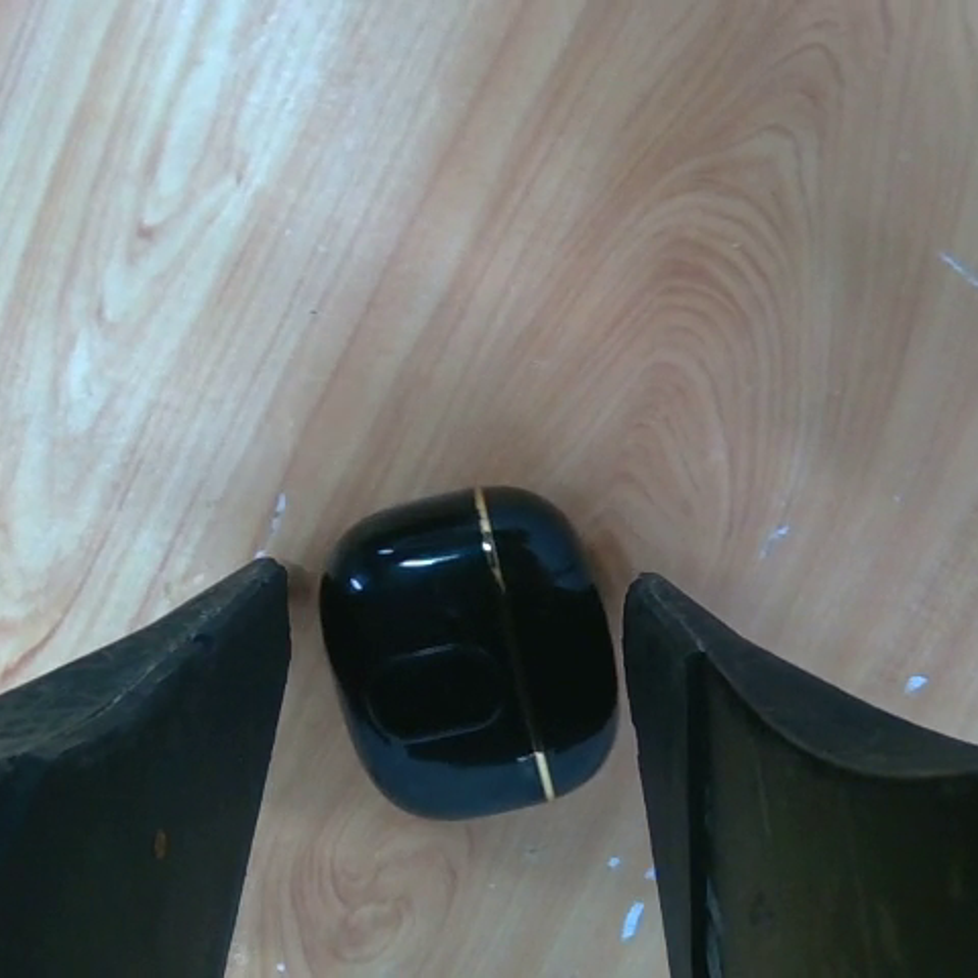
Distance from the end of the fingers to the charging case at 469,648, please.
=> 1.5 cm
